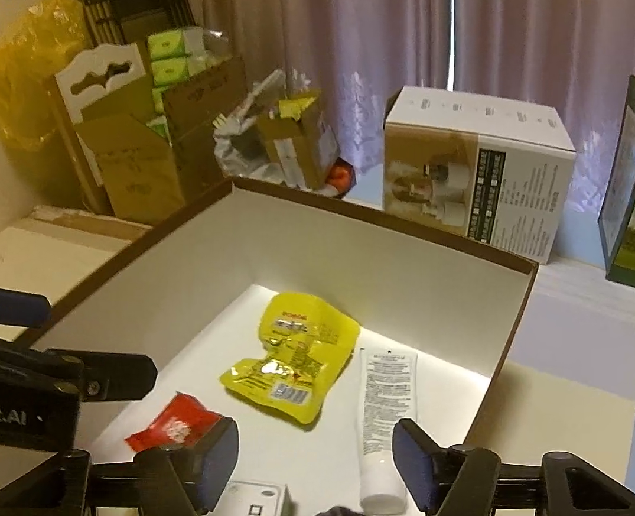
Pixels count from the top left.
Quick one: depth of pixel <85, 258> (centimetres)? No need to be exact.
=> Somewhere near 102 centimetres.
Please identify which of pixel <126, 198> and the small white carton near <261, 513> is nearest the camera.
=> the small white carton near <261, 513>
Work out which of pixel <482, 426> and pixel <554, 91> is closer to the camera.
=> Pixel <482, 426> is closest.
